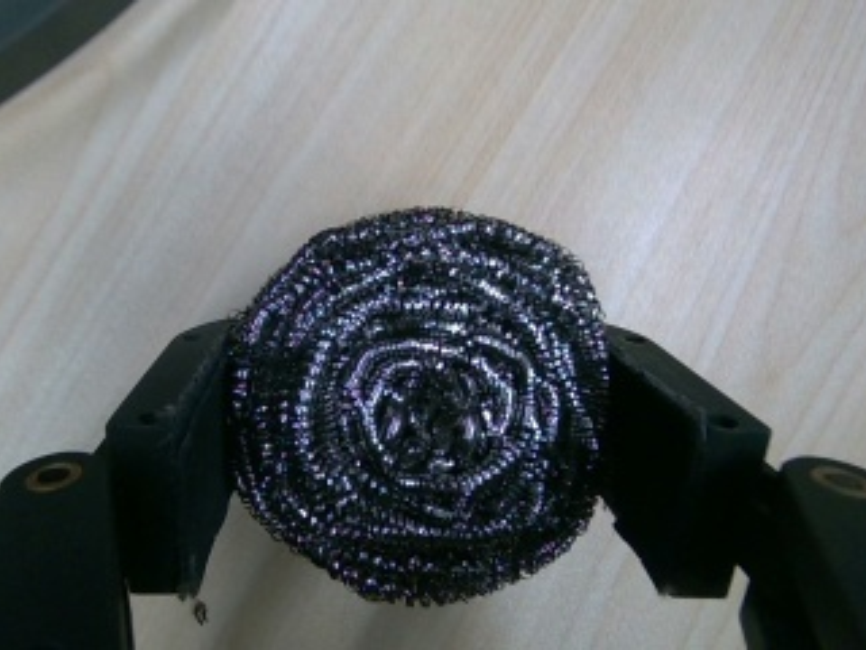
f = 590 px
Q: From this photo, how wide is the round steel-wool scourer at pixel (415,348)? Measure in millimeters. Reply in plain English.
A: The width of the round steel-wool scourer at pixel (415,348) is 54 mm.
